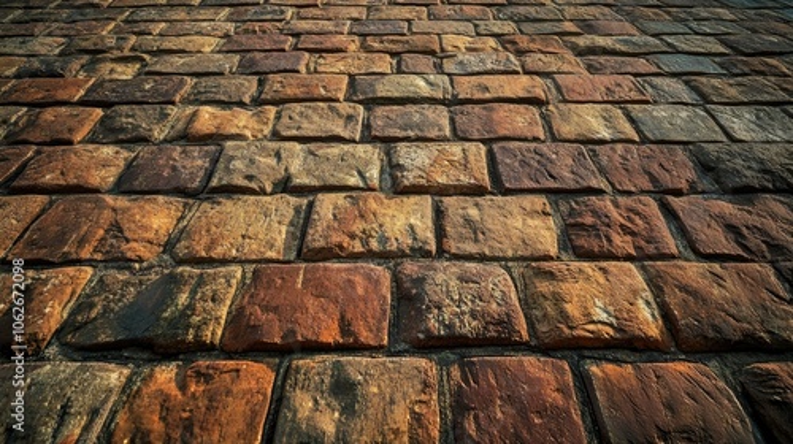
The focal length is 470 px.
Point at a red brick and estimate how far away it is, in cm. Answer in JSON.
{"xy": [102, 229], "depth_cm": 64.9}
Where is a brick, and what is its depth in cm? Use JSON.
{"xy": [153, 310], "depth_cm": 55.8}
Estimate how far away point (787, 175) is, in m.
0.737
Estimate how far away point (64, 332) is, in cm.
54.5
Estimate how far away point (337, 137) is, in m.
0.799
